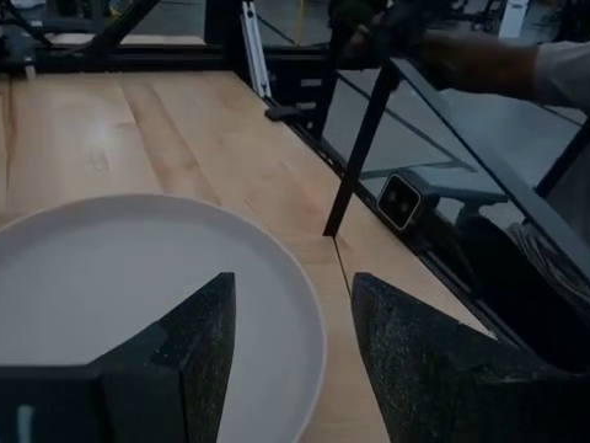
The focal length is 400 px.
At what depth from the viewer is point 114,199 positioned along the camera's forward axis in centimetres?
28.9

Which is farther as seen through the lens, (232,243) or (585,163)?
(585,163)

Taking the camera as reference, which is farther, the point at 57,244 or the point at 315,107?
the point at 315,107

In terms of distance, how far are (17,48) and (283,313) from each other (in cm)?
57.2

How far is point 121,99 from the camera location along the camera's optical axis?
540 mm

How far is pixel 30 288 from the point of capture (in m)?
0.24

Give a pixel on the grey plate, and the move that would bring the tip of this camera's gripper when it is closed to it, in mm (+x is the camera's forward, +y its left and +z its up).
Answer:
(102, 295), offset (139, 127, -28)

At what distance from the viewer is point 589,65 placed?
2.111 ft

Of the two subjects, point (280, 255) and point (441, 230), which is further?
point (441, 230)

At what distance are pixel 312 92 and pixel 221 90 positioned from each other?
22.9 cm

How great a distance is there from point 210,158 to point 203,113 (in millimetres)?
121

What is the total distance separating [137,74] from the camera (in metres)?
0.62

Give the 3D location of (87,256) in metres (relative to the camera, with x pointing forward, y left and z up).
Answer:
(0.263, 0.143, -0.024)

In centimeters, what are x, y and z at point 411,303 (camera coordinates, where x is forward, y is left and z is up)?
(8.7, -2.5, -1.7)

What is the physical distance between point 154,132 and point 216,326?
45.8 cm

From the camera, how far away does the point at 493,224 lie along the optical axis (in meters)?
0.93

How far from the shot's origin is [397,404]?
0.268 ft

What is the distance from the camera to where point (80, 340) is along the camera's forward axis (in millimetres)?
227
